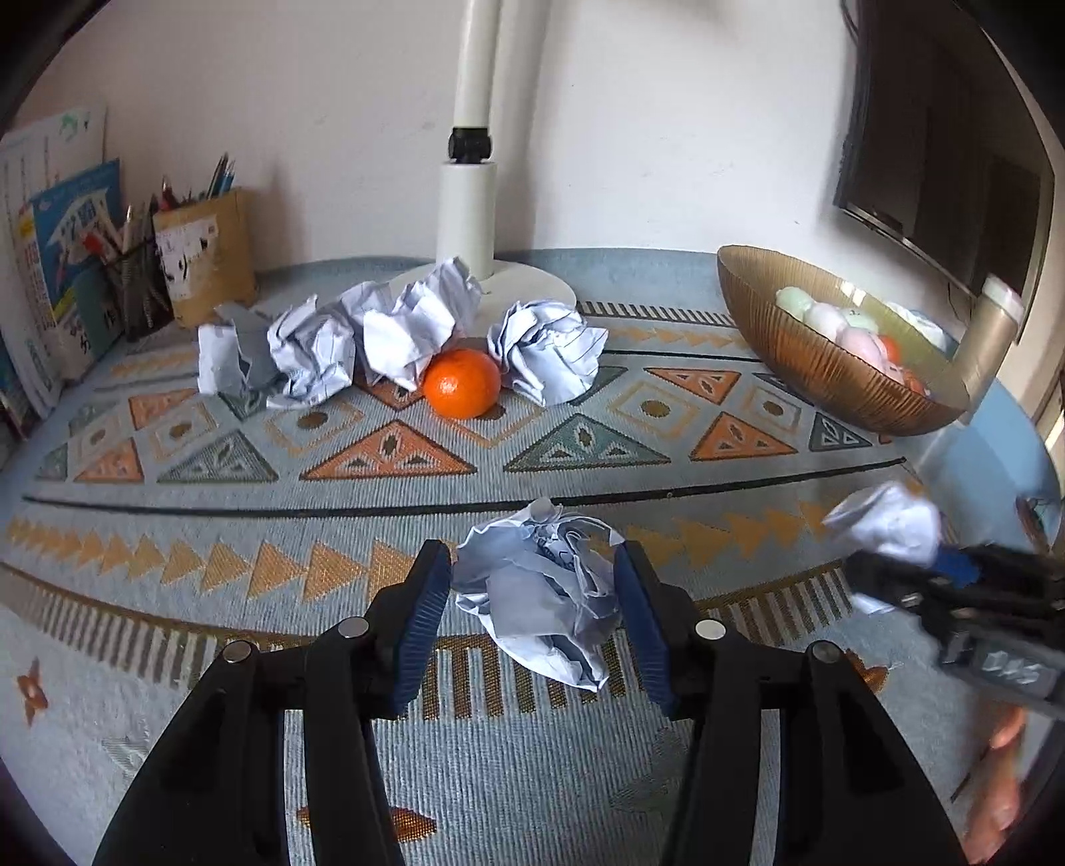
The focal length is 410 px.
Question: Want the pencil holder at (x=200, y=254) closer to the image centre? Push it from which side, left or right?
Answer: left

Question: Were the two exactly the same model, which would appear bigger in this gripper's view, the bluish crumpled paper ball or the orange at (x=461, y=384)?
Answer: the bluish crumpled paper ball

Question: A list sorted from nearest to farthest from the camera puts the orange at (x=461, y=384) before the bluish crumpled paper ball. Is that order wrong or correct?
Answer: wrong

